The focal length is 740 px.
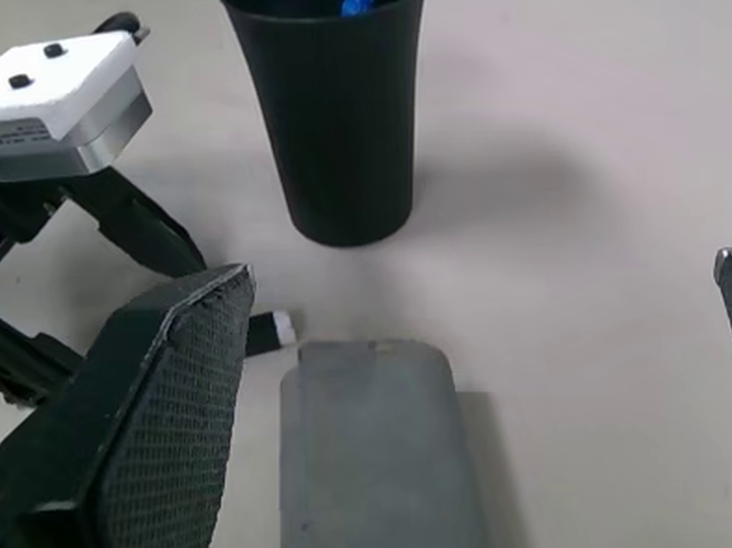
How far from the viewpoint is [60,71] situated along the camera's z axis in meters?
0.22

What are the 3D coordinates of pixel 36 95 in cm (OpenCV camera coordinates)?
(-9.2, -5.0, 20.8)

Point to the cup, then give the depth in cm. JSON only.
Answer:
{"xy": [327, 95], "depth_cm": 27.6}

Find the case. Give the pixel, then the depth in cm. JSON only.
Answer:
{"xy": [379, 504], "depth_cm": 20.3}

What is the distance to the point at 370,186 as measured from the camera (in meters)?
0.31

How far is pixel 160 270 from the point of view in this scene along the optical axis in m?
0.30

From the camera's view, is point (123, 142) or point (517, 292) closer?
point (123, 142)

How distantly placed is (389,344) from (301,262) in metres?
0.10

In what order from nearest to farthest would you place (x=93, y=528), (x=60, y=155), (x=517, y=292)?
(x=93, y=528), (x=60, y=155), (x=517, y=292)

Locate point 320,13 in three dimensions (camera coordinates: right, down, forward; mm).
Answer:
(-19, -112, 312)

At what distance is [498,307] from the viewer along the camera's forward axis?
0.30m

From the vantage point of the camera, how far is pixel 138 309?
0.08 metres

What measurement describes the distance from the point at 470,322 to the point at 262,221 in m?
0.12

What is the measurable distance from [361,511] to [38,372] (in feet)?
0.41

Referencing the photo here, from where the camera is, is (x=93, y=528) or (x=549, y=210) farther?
(x=549, y=210)

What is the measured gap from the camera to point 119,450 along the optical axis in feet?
0.21

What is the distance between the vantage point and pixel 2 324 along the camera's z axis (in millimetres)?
248

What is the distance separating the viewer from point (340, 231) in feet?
1.07

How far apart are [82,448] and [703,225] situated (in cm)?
31.0
